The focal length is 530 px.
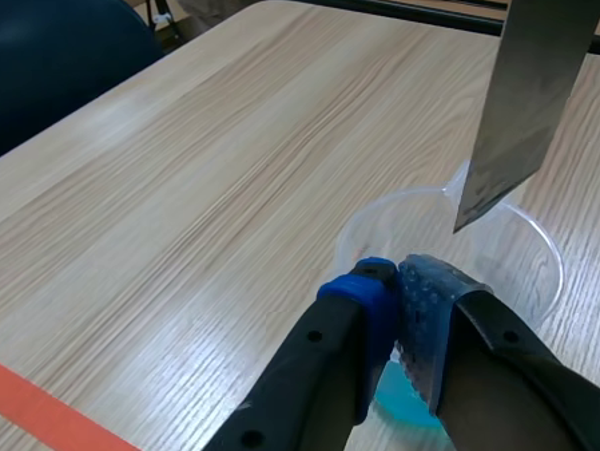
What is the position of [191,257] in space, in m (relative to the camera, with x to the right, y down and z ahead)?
(-0.071, 0.022, 0.360)

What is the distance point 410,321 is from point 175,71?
0.518m

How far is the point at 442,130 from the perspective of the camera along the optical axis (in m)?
0.441

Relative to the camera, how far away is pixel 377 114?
18.49 inches

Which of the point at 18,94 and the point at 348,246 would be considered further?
the point at 18,94

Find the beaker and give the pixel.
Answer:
(512,249)

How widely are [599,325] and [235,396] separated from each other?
8.11 inches

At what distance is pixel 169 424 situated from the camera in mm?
269

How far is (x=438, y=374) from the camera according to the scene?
0.323 feet

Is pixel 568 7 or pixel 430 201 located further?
pixel 430 201

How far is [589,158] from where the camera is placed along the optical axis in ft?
1.282

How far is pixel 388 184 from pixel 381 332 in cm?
29.9

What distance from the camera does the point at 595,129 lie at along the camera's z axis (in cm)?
41.9

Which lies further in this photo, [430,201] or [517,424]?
[430,201]

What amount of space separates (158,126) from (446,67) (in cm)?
28.2

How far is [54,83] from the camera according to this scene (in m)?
0.559

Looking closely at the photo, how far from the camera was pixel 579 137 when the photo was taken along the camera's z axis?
0.413 m

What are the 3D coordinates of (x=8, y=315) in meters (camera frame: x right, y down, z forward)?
(-0.179, 0.056, 0.339)
